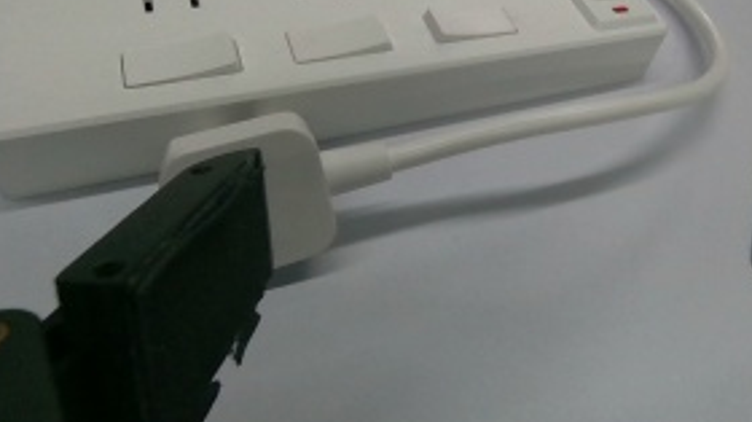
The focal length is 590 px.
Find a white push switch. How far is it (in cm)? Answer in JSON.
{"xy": [197, 57], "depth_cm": 15.8}
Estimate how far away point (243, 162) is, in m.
0.087
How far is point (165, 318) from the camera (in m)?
0.065
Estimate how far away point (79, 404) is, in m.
0.061
